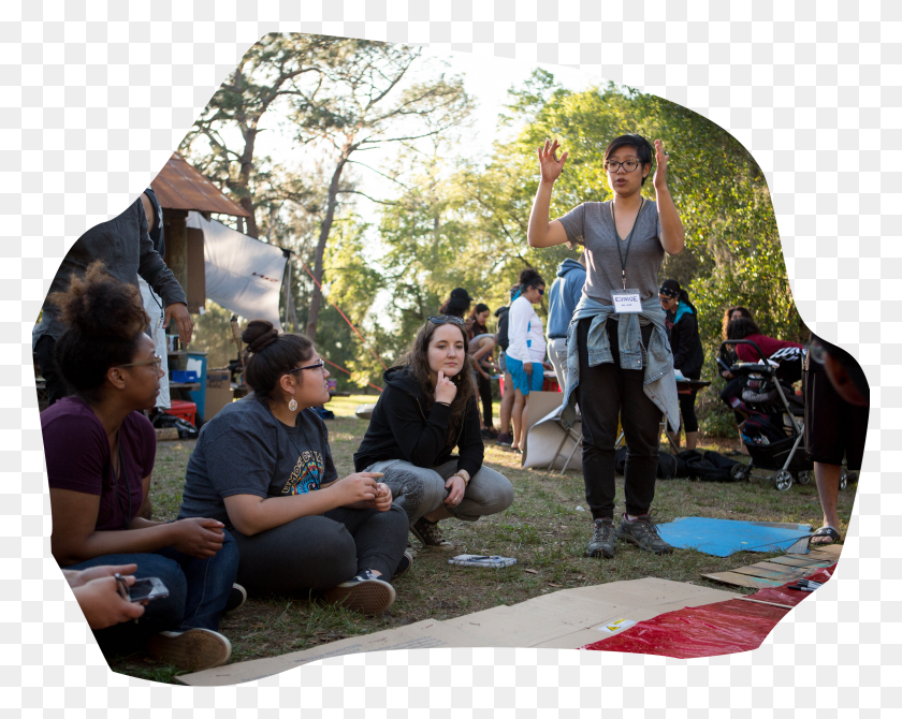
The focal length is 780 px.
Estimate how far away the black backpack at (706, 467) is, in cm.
430.5
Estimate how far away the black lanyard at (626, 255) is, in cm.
298.6
